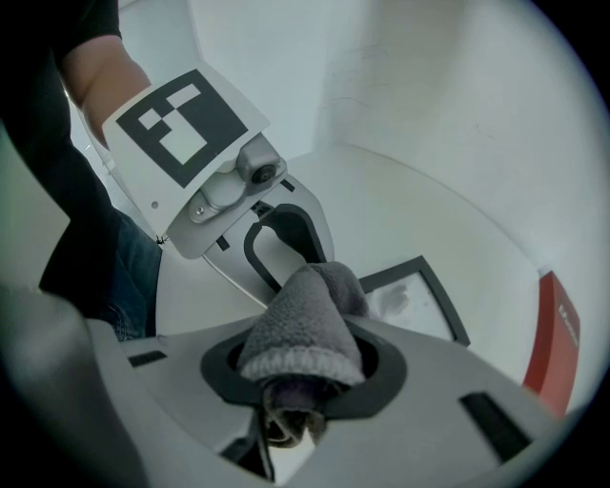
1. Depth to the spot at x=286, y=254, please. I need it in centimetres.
approx. 19 centimetres
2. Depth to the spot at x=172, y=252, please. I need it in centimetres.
approx. 23 centimetres
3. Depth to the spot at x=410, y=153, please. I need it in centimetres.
approx. 28 centimetres
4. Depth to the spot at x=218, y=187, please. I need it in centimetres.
approx. 9 centimetres
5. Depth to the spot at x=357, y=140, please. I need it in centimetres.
approx. 40 centimetres
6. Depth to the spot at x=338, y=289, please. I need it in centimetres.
approx. 12 centimetres
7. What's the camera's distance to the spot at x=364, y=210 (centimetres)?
approx. 22 centimetres
